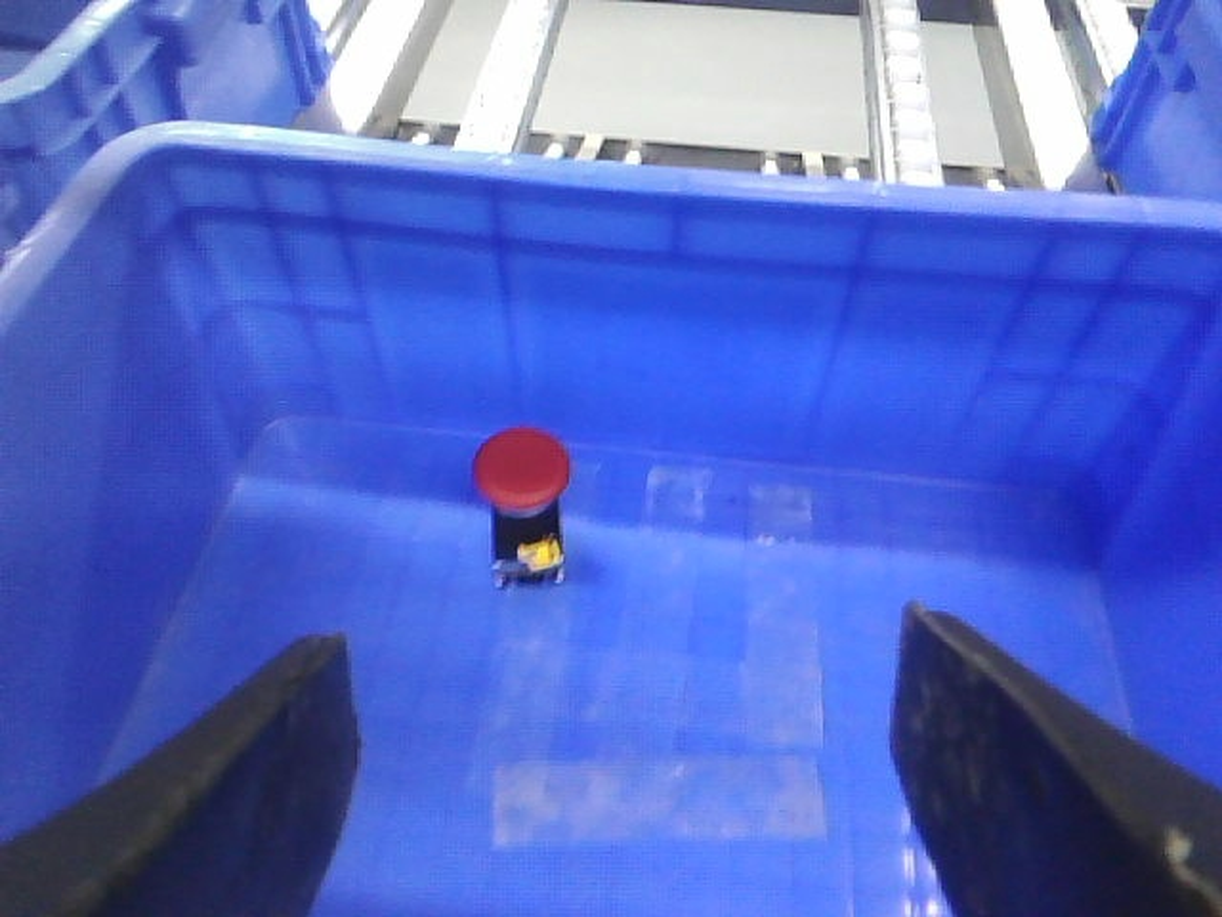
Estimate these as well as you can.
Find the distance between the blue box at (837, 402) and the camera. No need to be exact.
16 inches
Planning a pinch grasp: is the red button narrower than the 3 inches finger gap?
yes
